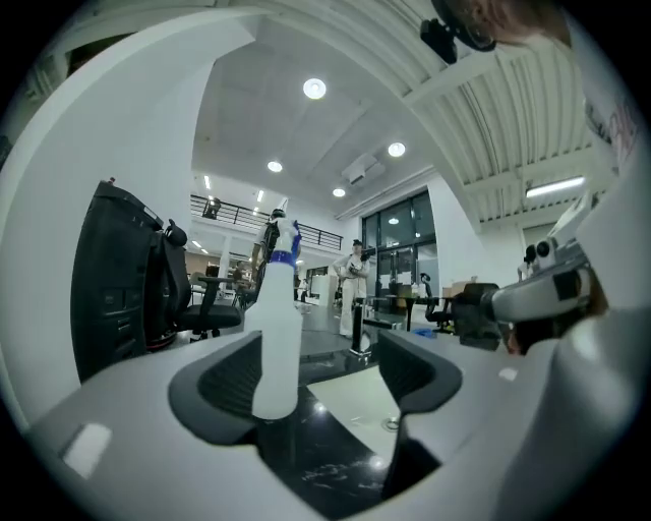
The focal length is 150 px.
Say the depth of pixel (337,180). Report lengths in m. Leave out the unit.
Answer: 5.92
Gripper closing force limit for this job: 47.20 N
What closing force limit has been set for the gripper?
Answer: The gripper's closing force limit is set to 47.20 N.
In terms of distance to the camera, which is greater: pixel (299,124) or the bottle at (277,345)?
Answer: pixel (299,124)
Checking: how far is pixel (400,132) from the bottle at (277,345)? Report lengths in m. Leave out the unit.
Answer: 5.78
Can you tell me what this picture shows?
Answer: A fisheye view from a gripper shows a white spray bottle with a blue collar between dark gripper jaws, in a bright white room with office chairs, people and a railed upper level behind.
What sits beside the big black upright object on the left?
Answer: A black office chair
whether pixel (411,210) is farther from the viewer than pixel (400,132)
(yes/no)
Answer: yes
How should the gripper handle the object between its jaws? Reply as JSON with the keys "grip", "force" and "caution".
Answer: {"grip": "close the jaws around the body, below the blue collar", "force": "gentle but firm", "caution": "keep it upright and avoid pressing the trigger"}
